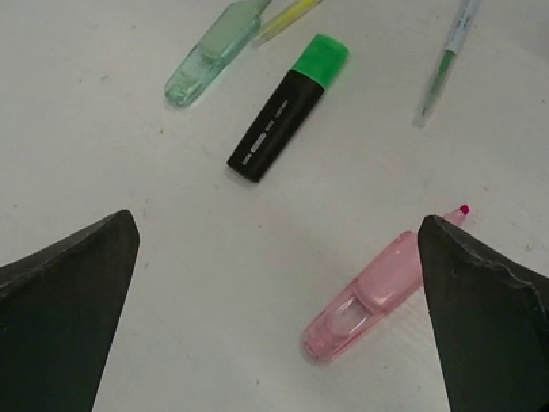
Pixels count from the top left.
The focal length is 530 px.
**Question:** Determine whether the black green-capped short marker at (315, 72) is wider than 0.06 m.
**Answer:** nope

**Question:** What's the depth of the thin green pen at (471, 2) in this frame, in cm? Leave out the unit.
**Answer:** 34.9

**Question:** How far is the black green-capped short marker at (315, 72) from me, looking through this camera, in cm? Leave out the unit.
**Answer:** 33.4

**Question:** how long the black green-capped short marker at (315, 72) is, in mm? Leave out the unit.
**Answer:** 105

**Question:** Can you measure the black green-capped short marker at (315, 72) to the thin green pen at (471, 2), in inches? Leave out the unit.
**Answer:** 4.5

